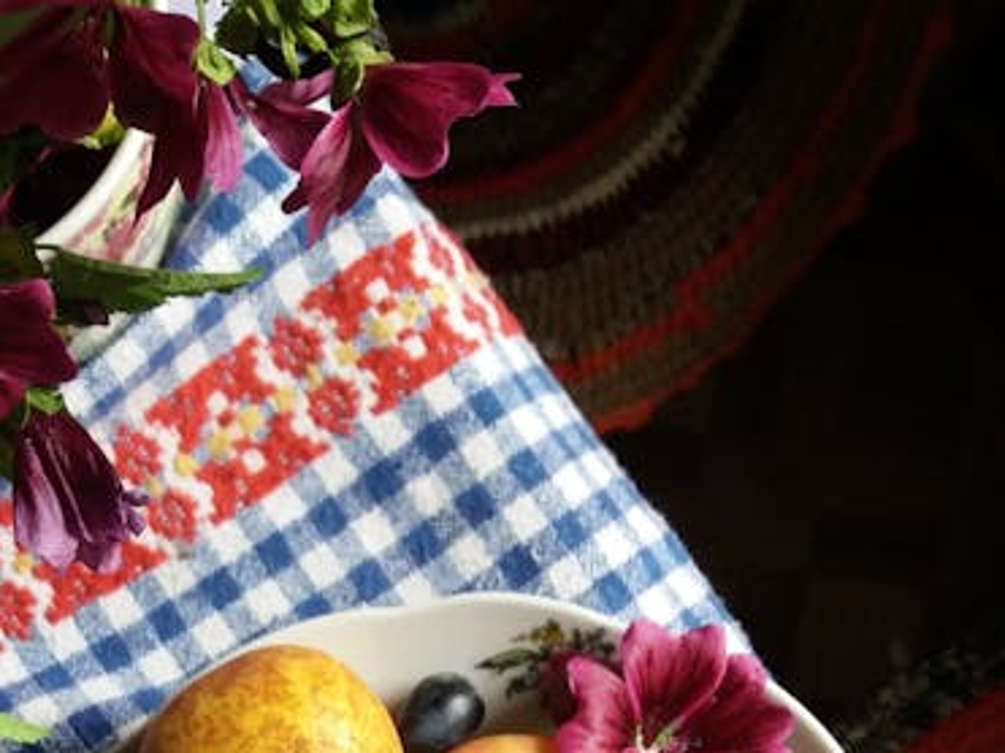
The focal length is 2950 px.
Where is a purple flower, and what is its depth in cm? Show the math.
Pixel: (369, 128)
Edge pixels: (277, 155), (513, 79)
Size in the image = √((513 − 277)² + (155 − 79)²) = 248 px
True size ≈ 4.7 cm
Distance = focal length × true size / size in the image = 2950 × 4.7 / 248 = 55.9 cm
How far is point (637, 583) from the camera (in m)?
0.746
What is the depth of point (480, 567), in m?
0.747
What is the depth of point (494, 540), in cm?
74.5
